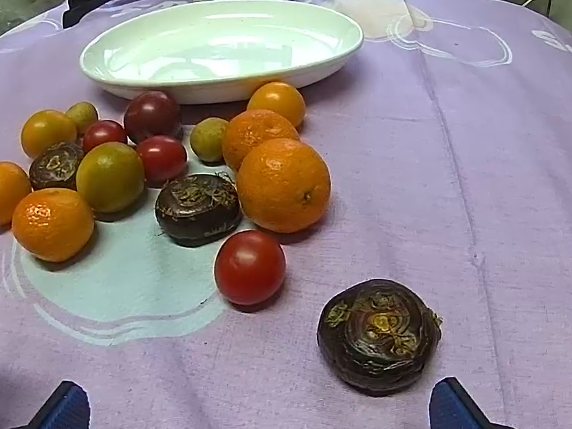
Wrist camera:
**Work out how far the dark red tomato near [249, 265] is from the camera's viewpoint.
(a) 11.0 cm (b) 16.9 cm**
(b)

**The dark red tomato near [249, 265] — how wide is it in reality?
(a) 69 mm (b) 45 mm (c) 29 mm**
(c)

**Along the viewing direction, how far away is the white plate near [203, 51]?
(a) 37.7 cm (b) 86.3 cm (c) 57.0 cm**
(a)

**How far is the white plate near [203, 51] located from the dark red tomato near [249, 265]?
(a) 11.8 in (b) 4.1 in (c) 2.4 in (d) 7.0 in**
(a)

